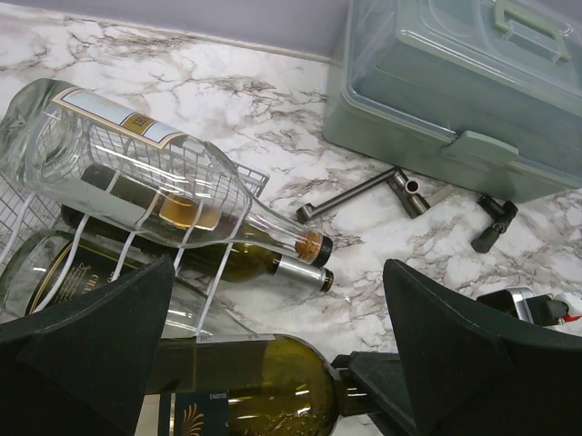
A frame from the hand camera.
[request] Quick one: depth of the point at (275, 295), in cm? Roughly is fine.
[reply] Around 44 centimeters.
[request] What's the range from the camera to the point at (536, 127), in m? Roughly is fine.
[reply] 0.46 meters or so.
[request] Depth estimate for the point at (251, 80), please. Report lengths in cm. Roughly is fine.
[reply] About 55 centimeters.
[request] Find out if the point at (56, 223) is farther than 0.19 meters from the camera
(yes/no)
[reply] Yes.
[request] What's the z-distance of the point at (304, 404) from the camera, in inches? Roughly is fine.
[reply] Estimated at 8 inches.
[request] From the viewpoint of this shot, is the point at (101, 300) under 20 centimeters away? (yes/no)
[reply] Yes.
